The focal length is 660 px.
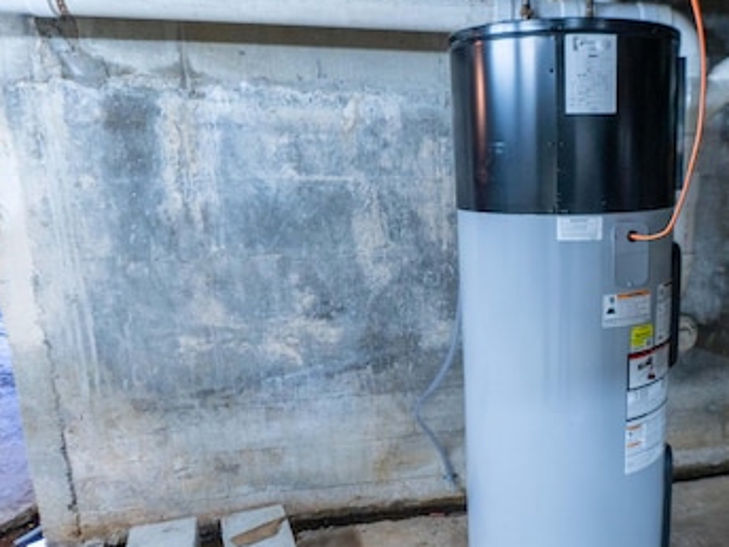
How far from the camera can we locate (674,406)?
2.47 meters

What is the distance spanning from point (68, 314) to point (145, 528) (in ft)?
2.38

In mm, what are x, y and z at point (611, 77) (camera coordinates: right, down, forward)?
(499, -392, 1296)

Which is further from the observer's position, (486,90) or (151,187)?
(151,187)

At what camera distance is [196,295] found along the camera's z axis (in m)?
2.26

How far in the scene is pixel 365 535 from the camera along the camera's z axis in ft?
7.53

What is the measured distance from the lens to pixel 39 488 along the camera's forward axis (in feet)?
7.55

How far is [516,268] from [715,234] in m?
1.43

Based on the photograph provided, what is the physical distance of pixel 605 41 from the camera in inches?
50.7

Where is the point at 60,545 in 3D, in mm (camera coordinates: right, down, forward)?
(-1021, 936, 2330)

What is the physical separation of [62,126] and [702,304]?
2306mm

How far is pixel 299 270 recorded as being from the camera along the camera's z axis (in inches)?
89.3

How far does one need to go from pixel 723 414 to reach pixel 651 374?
1371 millimetres

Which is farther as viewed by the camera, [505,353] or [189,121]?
[189,121]

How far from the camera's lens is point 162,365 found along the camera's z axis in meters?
2.29

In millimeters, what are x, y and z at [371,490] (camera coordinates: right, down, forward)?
(34, 817, 2419)

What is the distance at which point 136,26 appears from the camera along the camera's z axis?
2137mm

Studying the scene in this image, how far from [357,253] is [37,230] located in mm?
985

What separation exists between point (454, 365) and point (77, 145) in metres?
1.41

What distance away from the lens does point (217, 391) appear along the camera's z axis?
91.1 inches

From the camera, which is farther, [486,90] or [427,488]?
[427,488]
